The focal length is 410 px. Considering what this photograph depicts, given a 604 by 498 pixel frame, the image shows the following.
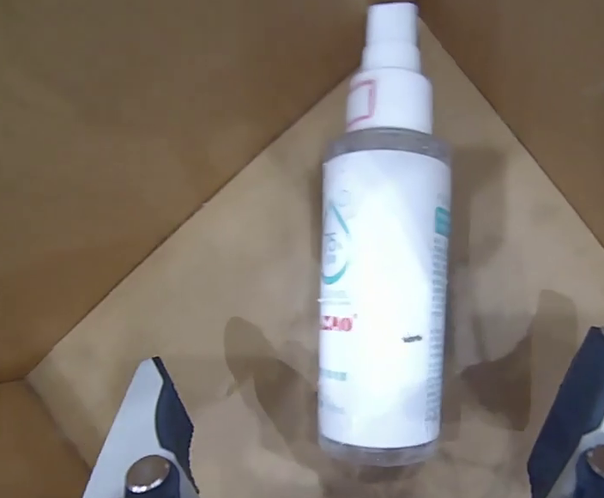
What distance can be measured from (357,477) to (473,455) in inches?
1.79

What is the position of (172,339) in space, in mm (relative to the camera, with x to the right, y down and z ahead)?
(-53, 38, 180)

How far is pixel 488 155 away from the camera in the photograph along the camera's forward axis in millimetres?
147

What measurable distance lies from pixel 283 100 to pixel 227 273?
0.069 m

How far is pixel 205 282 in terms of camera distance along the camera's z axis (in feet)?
0.581

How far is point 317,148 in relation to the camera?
0.559 ft

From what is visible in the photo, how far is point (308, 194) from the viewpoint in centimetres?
16.8

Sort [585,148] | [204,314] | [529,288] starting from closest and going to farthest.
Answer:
1. [585,148]
2. [529,288]
3. [204,314]

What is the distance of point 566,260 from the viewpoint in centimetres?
13.4

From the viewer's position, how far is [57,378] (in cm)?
19.4

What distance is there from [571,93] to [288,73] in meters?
0.095

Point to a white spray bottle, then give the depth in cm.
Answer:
[384,266], 11.6 cm

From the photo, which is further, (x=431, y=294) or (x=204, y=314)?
(x=204, y=314)

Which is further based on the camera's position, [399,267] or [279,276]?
[279,276]

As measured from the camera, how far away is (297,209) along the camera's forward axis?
169mm

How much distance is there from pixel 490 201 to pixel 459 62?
5.3cm

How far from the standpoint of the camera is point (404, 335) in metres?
0.114

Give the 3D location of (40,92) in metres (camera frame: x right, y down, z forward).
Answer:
(-0.063, -0.037, 0.118)

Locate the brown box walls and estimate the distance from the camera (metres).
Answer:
(110, 78), 0.125 metres
